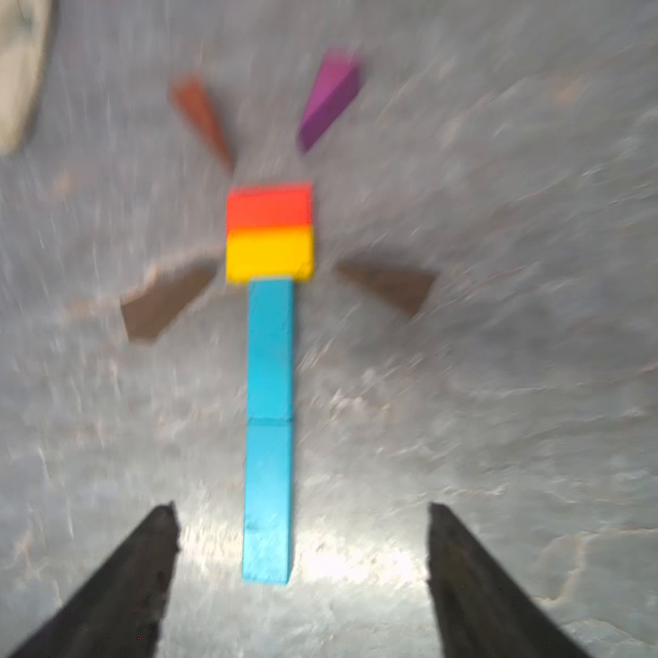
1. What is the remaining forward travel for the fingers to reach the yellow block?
18.8 centimeters
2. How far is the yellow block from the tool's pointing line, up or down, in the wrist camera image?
Up: 1.4 centimeters
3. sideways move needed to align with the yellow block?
Left: 2.1 centimeters
